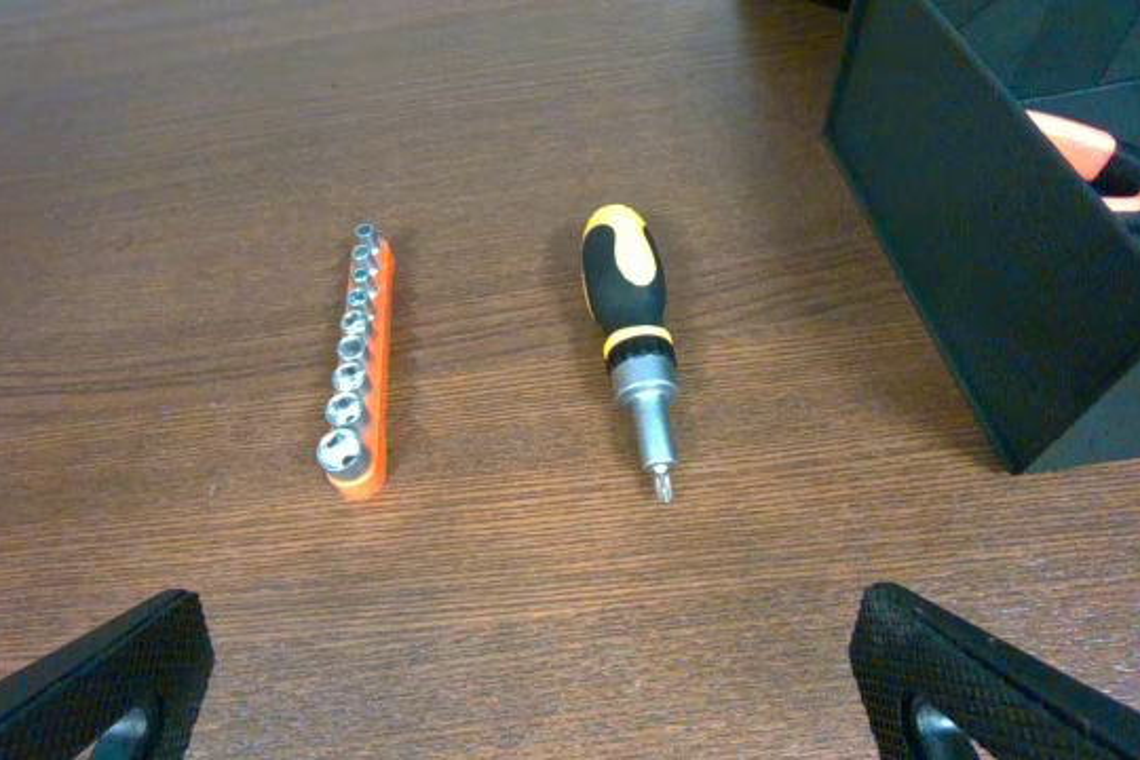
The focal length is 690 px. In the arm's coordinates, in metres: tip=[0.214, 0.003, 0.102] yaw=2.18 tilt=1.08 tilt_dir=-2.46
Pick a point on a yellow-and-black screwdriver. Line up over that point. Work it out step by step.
Yellow-and-black screwdriver: pixel (621, 262)
Spot straight below the gripper: (583, 744)
Error right in the image ≈ 0.020 m
Error up in the image ≈ 0.152 m
Image right, in the arm's axes = (cos(yaw), sin(yaw)) = (cos(2.18), sin(2.18)) = (-0.572, 0.820)
Image up, in the arm's axes = (-sin(yaw), cos(yaw)) = (-0.820, -0.572)
Move = error right · image right + error up · image up = 0.020 · (-0.572, 0.820) + 0.152 · (-0.820, -0.572) = (-0.136, -0.071) m
Target = tip + move = (0.214, 0.003) + (-0.136, -0.071) = (0.078, -0.068) m
Length of the move = √((-0.136)² + (-0.071)²) = 0.153 m
Lined up before moving (within 0.02 m)? 0.153 ≥ 0.02, so no
